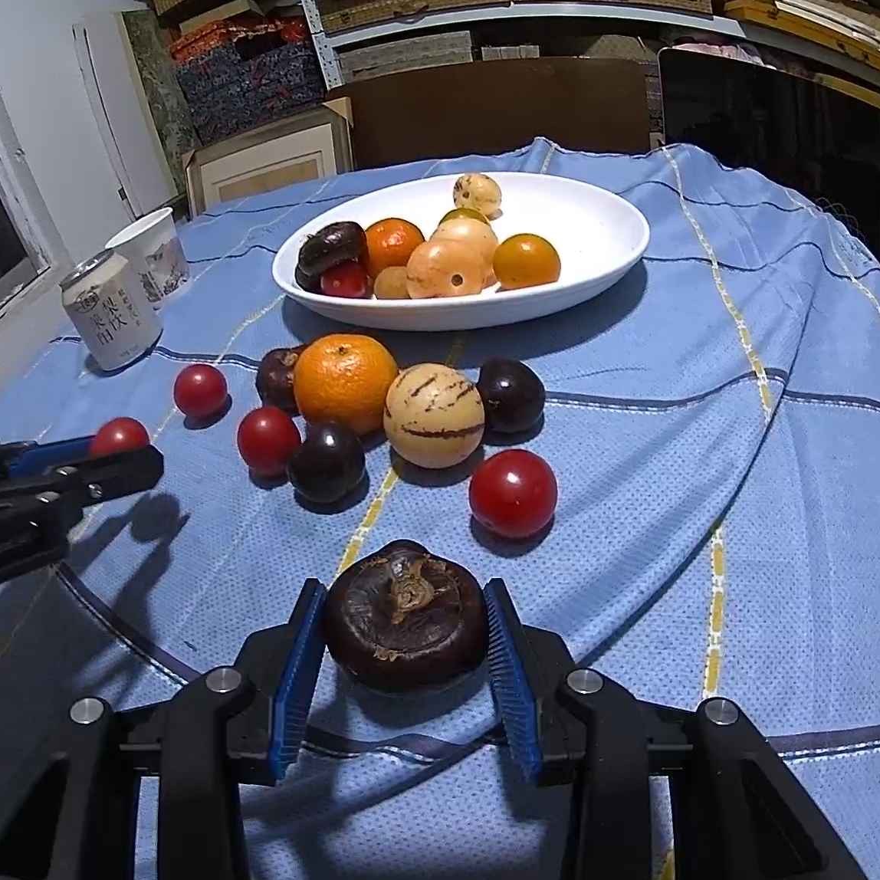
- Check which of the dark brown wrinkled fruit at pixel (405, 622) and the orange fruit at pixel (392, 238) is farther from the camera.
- The orange fruit.
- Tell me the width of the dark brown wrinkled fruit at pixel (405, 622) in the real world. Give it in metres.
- Approx. 0.039 metres.
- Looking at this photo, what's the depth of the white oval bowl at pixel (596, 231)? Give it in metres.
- Approx. 0.288 metres.
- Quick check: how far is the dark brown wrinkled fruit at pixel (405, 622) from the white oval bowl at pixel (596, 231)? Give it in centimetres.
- Approx. 30.9 centimetres.
